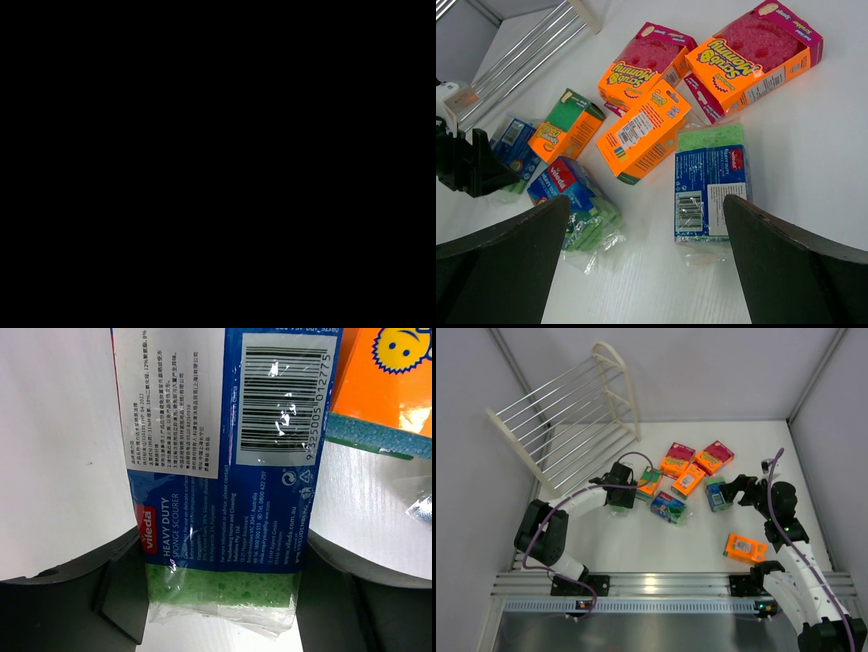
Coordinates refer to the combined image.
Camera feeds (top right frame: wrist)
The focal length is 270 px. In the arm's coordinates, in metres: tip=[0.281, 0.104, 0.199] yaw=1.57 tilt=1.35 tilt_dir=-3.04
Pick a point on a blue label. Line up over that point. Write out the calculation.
Blue label: at (709, 186)
Where the gripper would land: (702, 237)
Gap right in the picture ≈ 0.014 m
Gap up in the picture ≈ 0.049 m
Picture right, in the arm's axes = (cos(yaw), sin(yaw)) = (cos(1.57), sin(1.57)) = (0.001, 1.000)
Picture up, in the arm's axes = (-sin(yaw), cos(yaw)) = (-1.000, 0.001)
Move = gap right · picture right + gap up · picture up = 0.014 · (0.001, 1.000) + 0.049 · (-1.000, 0.001) = (-0.049, 0.014) m
New position = tip + move = (0.281, 0.104) + (-0.049, 0.014) = (0.232, 0.118) m
Length of the move = √((-0.049)² + 0.014²) = 0.051 m
Lined up before the move (within 0.02 m)? 0.051 ≥ 0.02, so no
